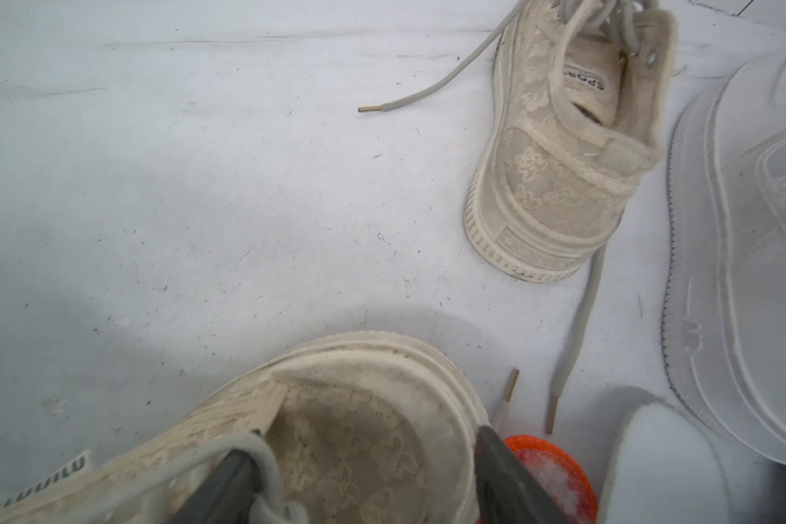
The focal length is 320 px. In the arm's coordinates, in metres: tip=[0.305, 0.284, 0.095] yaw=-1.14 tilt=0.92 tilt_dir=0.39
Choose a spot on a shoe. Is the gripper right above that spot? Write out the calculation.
Shoe: pixel (732, 239)
Spot straight below the gripper: (363, 440)
Error right in the image ~ 0.196 m
Error up in the image ~ 0.091 m
Image right, in the arm's axes = (cos(yaw), sin(yaw)) = (cos(-1.14), sin(-1.14)) = (0.418, -0.909)
Image up, in the arm's axes = (-sin(yaw), cos(yaw)) = (0.909, 0.418)
Move = error right * image right + error up * image up = 0.196 * (0.418, -0.909) + 0.091 * (0.909, 0.418) = (0.165, -0.140) m
Target = tip + move = (0.305, 0.284) + (0.165, -0.140) = (0.470, 0.144) m
Length of the move = sqrt(0.165**2 + (-0.140)**2) = 0.216 m
Lined up (within 0.02 m)? 0.216 >= 0.02, so no
